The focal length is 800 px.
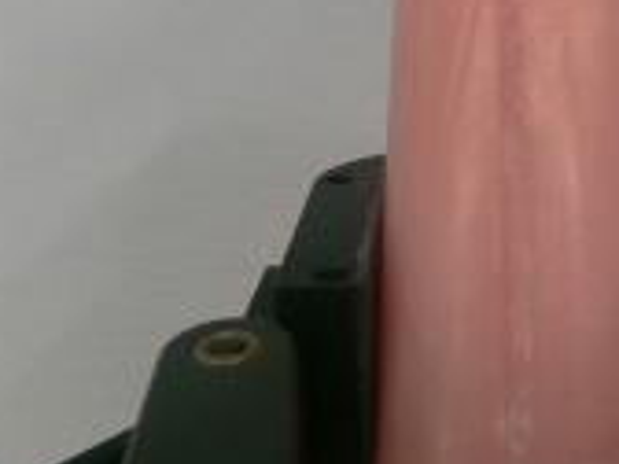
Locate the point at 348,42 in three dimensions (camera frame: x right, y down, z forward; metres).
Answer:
(0.009, -0.040, 0.169)

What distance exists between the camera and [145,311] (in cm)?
15.7

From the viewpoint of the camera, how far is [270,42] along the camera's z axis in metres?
0.172

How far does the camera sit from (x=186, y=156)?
0.166 meters

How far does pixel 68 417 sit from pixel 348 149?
71mm

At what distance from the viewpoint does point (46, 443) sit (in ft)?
0.497

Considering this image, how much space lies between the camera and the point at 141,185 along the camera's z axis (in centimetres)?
16.6

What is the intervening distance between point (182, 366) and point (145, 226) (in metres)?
0.090

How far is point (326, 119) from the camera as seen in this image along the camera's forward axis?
16.4 centimetres

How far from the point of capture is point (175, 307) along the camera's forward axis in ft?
0.512

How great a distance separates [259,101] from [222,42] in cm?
1.7

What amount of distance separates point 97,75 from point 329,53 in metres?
0.048

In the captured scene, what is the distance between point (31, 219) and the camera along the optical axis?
0.167 meters

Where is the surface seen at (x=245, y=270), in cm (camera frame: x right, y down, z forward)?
(-1.1, 0.7, 15.6)

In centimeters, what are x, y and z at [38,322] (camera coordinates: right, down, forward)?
(-4.9, 1.7, 15.9)

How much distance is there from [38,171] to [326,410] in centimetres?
10.8

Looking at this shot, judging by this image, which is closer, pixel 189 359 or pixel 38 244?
pixel 189 359

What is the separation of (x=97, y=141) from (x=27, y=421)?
0.181 feet

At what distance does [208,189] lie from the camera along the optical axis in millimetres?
163
